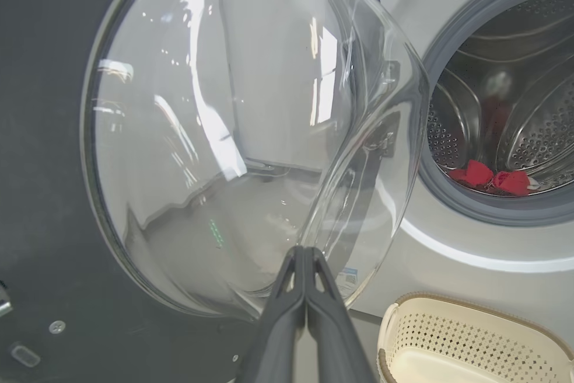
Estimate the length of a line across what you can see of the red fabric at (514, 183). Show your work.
Actual size ≈ 5.4 cm
Opposite edges: (492, 183), (529, 183)
Size in the image = 529 − 492 = 37 px
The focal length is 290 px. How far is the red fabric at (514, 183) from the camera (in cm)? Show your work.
Depth = focal length × actual size ÷ size in the image = 290 × 5.4 ÷ 37 = 42.3 cm
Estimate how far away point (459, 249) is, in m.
0.46
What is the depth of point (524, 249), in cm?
41.9
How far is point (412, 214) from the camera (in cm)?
46.6
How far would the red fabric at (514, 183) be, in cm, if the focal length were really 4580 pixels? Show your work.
Depth = focal length × actual size ÷ size in the image = 4580 × 5.4 ÷ 37 = 668.4 cm
